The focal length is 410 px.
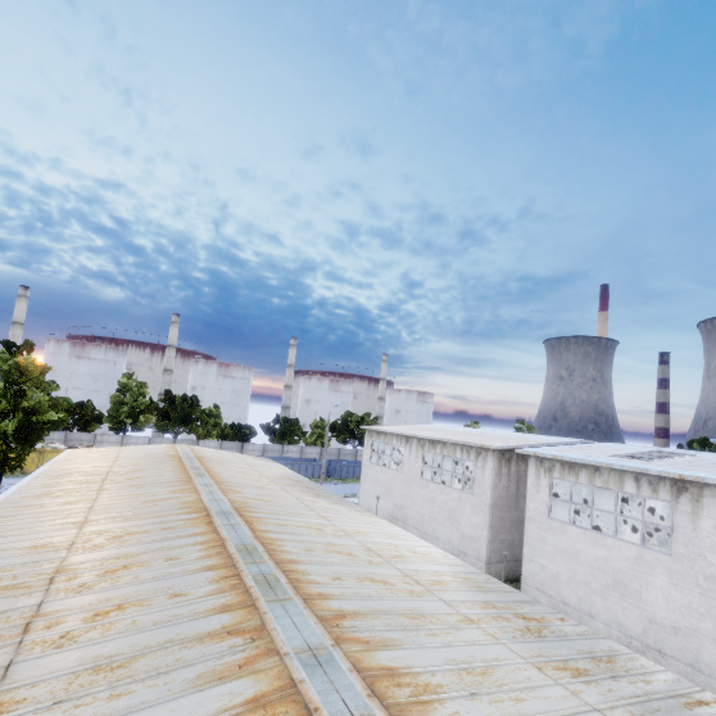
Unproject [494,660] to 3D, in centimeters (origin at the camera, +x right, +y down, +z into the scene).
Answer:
(216, 480, 620)

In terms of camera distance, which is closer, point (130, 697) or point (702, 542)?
point (130, 697)

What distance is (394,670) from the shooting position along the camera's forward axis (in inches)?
211

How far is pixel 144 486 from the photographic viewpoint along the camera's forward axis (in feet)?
51.4

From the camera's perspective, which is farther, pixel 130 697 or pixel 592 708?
pixel 592 708

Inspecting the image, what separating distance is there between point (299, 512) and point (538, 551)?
13.5m

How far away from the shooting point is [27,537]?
10225 mm

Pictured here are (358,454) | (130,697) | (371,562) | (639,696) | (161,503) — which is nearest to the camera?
(130,697)

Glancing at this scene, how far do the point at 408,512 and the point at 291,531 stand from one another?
21.0 meters

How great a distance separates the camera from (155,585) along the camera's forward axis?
7.48 m

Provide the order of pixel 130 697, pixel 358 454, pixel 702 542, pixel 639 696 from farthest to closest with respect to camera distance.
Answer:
1. pixel 358 454
2. pixel 702 542
3. pixel 639 696
4. pixel 130 697

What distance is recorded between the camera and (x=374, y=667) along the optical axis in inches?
210

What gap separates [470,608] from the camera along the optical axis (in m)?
8.22

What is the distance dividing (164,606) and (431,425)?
35.5 m

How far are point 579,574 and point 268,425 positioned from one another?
2017 inches

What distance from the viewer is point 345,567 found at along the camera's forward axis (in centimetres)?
927

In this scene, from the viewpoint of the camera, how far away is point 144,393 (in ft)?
179

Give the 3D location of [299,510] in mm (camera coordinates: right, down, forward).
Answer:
(-2101, 5610, 14728)

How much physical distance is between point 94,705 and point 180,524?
679cm

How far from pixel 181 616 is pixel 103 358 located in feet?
274

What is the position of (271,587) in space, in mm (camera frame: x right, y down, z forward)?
(-1588, 4265, 7425)

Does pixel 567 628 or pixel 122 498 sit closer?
pixel 567 628

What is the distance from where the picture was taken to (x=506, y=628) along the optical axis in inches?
298
